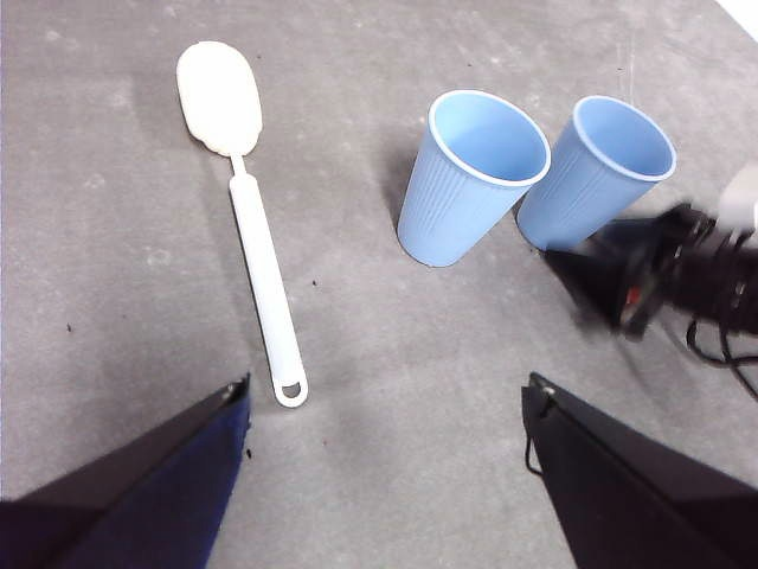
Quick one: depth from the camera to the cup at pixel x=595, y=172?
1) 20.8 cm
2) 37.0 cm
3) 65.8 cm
2
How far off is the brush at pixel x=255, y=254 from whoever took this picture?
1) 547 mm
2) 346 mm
2
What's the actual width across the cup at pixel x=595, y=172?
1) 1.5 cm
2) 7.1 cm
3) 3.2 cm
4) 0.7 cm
2
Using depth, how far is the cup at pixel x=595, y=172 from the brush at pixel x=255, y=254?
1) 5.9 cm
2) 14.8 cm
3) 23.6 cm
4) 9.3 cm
3
